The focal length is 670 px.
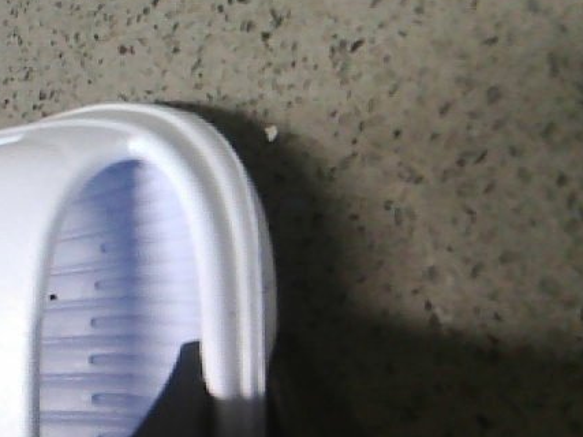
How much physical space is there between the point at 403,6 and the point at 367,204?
4.1 cm

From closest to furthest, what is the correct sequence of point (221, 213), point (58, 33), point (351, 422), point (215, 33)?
point (351, 422)
point (221, 213)
point (215, 33)
point (58, 33)

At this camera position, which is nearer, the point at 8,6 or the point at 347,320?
the point at 347,320

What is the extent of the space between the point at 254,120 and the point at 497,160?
0.054m

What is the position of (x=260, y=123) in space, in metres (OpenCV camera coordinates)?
(-0.007, -0.022, 0.151)

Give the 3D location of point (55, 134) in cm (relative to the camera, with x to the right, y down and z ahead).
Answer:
(-4.8, -1.7, 13.2)

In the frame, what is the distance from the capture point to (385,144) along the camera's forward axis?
136mm

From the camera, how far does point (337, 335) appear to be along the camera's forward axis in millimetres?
136

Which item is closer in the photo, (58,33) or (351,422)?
(351,422)

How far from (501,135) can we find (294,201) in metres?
0.044

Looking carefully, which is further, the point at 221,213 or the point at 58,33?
the point at 58,33

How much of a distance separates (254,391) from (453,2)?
0.278 ft

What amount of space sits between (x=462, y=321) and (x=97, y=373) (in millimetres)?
78

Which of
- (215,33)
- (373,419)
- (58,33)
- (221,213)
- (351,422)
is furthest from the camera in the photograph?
(58,33)

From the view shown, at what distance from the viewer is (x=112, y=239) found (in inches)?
5.67

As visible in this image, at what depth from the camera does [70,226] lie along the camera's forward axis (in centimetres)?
14.4

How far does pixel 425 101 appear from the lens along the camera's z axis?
0.435 feet

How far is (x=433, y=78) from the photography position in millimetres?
132

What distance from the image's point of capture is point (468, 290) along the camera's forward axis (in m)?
0.125

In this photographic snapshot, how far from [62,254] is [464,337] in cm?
8.6

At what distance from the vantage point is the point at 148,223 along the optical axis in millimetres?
142

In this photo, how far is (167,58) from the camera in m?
0.167

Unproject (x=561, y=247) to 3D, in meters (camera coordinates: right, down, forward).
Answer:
(0.046, 0.005, 0.118)
